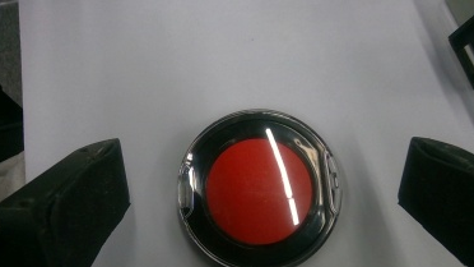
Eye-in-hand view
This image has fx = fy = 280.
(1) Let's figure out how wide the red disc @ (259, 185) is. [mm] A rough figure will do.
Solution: 39 mm
